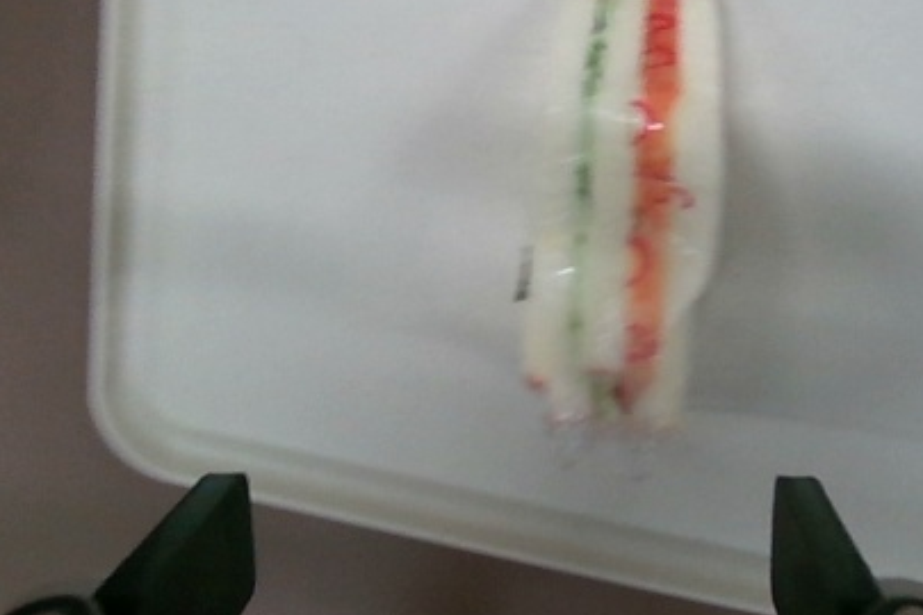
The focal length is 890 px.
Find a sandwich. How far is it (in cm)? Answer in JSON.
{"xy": [625, 194], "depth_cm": 24.0}
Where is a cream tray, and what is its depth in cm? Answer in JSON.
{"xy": [308, 105], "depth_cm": 30.8}
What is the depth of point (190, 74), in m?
0.308
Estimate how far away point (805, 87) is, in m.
0.291
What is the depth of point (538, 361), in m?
0.256
